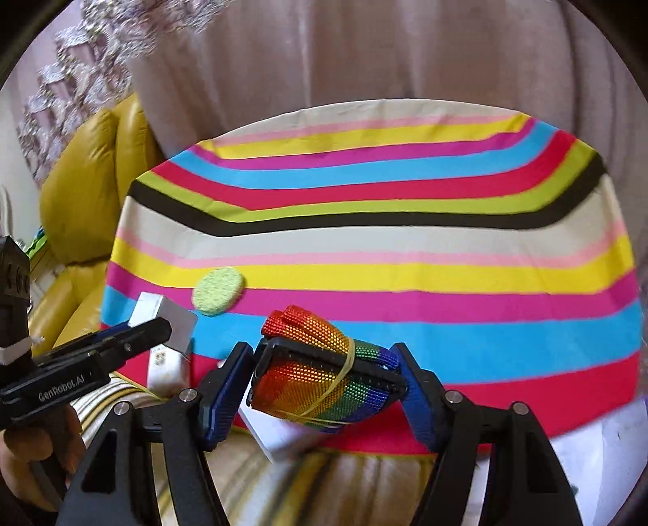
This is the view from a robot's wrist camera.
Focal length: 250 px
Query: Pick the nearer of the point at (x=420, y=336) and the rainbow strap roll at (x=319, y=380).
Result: rainbow strap roll at (x=319, y=380)
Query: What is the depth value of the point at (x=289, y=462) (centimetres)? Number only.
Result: 14.3
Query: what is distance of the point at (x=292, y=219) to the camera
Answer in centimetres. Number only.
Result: 42.2
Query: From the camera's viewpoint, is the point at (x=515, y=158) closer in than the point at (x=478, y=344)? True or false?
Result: false
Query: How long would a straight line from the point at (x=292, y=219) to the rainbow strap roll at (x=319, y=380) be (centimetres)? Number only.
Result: 37.3
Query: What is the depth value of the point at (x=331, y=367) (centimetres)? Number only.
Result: 7.8
